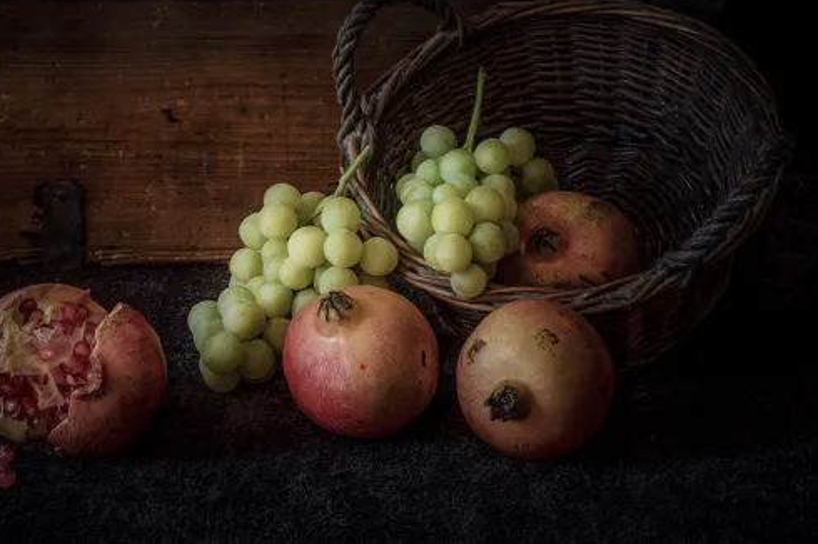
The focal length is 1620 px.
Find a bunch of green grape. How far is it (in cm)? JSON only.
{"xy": [282, 279], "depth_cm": 85.4}
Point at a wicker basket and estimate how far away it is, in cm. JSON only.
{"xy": [595, 137], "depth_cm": 96.6}
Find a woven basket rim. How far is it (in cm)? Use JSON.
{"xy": [601, 294], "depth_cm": 80.5}
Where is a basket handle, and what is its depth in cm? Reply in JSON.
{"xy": [356, 34], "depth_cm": 85.4}
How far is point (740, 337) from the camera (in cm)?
91.9
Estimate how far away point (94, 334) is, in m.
0.785
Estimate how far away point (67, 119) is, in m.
0.959
